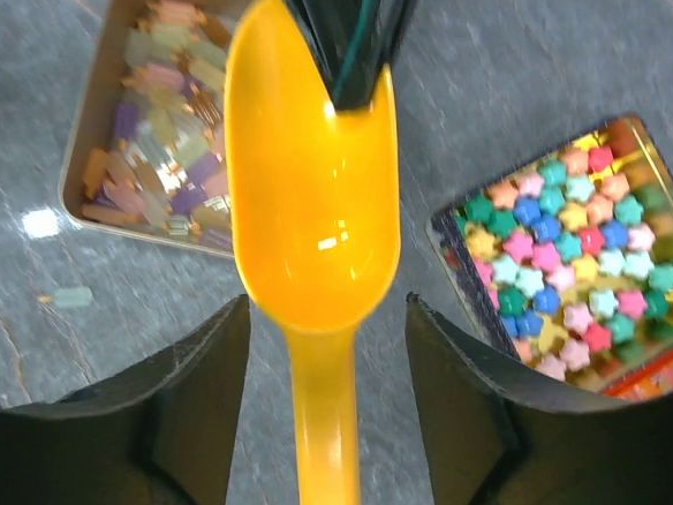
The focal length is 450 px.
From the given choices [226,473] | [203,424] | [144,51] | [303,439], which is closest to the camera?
[203,424]

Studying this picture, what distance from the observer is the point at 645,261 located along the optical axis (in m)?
0.364

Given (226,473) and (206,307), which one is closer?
(226,473)

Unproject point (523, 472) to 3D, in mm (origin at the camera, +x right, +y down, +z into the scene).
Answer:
(26, 31, 62)

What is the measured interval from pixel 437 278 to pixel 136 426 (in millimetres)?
319

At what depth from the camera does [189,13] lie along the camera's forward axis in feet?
1.109

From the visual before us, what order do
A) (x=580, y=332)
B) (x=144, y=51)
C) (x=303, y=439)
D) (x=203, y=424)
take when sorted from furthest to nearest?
(x=580, y=332)
(x=144, y=51)
(x=303, y=439)
(x=203, y=424)

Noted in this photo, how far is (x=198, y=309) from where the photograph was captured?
0.343 metres

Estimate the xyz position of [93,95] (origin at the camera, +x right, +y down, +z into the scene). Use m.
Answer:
(-0.163, -0.105, 0.298)

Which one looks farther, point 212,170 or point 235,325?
point 212,170

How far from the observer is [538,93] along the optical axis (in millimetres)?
379

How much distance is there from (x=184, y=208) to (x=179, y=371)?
0.264 meters

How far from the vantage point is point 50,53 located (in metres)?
0.336

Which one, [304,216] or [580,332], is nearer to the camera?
[304,216]

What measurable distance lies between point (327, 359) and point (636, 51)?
413 millimetres

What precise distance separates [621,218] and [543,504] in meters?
0.373

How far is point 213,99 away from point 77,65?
0.107 metres

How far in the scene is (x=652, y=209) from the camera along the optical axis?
0.362 metres

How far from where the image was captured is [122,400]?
0.074 m

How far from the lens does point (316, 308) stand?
0.163 metres

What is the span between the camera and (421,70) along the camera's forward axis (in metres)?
0.369

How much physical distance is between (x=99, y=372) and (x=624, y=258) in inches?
16.56

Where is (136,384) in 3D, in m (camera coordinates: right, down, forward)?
(-0.037, 0.025, 0.083)
